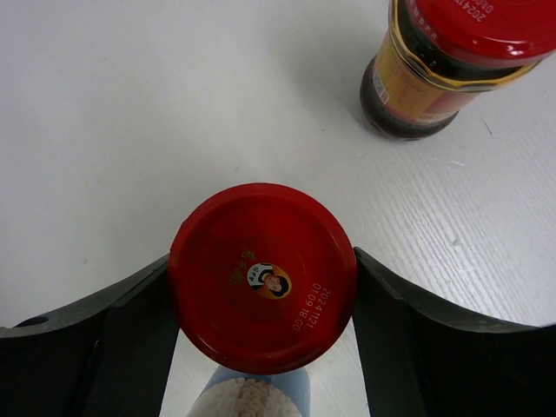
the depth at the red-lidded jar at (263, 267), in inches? 4.5
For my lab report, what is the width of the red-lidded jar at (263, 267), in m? 0.063
